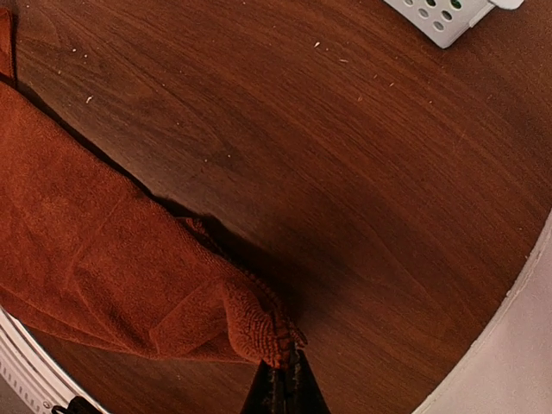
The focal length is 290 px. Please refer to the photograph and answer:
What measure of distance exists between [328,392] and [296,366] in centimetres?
16.0

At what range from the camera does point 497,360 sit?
17.8cm

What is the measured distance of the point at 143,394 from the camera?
20.6cm

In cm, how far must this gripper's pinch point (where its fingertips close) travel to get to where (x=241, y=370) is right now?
13.5

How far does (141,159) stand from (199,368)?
0.17 metres

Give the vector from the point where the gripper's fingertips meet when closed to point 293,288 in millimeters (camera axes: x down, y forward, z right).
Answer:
(3, 105, 8)

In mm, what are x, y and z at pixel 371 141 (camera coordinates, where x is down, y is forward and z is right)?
(-45, 194, 63)

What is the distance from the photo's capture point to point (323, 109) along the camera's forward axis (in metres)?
0.20

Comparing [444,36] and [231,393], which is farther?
[231,393]

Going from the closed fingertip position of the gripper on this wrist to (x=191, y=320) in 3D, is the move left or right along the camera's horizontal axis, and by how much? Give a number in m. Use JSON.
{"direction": "left", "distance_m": 0.065}

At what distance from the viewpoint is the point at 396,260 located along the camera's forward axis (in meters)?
0.19

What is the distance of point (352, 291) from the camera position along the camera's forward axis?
195mm

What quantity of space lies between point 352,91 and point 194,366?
242mm

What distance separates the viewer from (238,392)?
0.20 m

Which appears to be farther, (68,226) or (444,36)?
(68,226)

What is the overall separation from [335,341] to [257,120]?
0.17 meters

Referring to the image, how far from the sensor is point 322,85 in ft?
0.64

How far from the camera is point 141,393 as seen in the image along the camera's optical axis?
206 millimetres

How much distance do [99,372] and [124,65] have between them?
27.9 centimetres

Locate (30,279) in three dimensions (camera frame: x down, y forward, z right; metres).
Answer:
(0.074, 0.209, -0.247)

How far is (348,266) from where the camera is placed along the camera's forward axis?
195mm

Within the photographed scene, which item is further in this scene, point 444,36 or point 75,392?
point 75,392

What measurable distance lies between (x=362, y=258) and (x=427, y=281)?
0.06 meters

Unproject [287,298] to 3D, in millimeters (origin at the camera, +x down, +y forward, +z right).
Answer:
(65, 198, 5)

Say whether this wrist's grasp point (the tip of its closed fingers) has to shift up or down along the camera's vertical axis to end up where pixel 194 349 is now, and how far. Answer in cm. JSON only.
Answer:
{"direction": "down", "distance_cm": 5.3}
